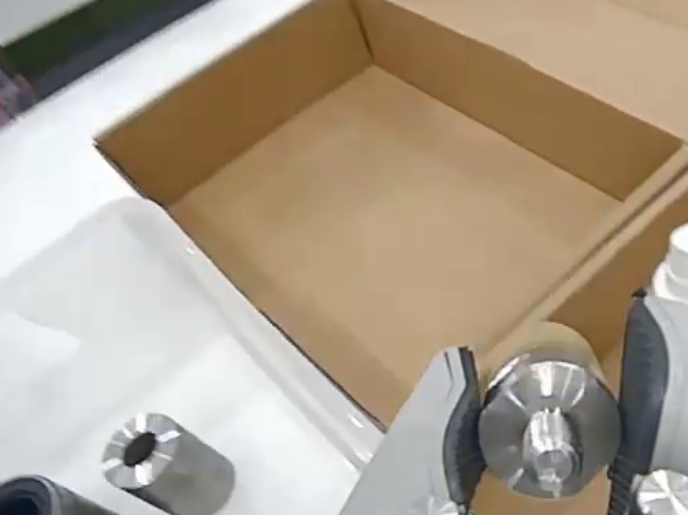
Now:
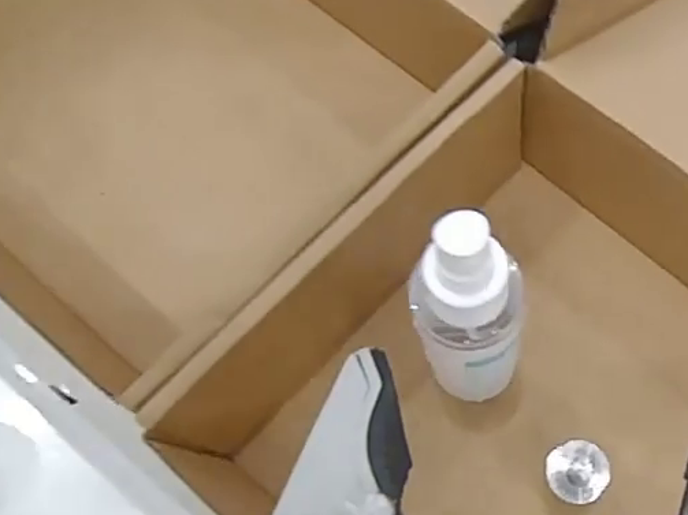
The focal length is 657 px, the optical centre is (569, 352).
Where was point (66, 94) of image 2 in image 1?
[341, 224]
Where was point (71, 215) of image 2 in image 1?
[338, 310]
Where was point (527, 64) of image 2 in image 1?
out of view
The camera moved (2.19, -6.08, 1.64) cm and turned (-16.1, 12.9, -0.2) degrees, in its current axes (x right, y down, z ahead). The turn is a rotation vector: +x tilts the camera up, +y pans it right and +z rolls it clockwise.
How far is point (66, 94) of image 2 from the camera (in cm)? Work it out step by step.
Match in image 1: (341, 224)
Lens distortion: too large to triangulate
Estimated depth ≈ 32.9 cm
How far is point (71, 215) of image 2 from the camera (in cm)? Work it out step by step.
Match in image 1: (338, 310)
Lens distortion: too large to triangulate
Estimated depth ≈ 31.2 cm
